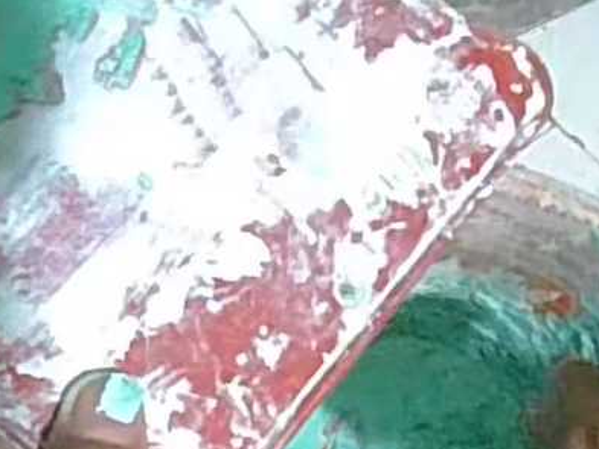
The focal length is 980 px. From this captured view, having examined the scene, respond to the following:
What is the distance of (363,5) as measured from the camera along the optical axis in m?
0.260

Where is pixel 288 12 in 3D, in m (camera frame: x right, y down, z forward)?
(-0.003, -0.053, 0.248)

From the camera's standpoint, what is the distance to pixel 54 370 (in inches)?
7.85

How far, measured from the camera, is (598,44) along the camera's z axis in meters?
0.717

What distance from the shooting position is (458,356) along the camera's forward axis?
599mm

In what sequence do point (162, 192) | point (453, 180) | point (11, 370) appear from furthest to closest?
point (453, 180)
point (162, 192)
point (11, 370)

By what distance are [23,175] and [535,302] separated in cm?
38.3

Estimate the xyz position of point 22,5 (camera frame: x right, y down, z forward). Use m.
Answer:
(-0.062, -0.050, 0.212)

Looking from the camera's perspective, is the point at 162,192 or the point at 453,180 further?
the point at 453,180

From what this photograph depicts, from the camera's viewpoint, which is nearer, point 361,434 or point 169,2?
point 169,2

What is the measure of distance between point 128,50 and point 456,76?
0.091 meters

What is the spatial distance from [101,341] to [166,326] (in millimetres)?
15

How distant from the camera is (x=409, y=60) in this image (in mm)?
262

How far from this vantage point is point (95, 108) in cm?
21.6

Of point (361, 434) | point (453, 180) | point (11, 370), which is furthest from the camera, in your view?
point (361, 434)

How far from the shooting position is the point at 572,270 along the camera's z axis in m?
0.509

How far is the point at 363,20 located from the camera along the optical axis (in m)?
0.259

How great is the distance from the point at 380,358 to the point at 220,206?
1.283 feet

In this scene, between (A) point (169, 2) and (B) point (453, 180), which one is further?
(B) point (453, 180)

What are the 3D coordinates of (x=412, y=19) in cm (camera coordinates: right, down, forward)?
(2.8, -5.4, 26.6)

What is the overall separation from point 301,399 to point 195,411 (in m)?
0.025

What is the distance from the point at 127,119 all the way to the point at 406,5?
0.289ft

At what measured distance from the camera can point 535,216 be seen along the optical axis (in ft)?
1.612
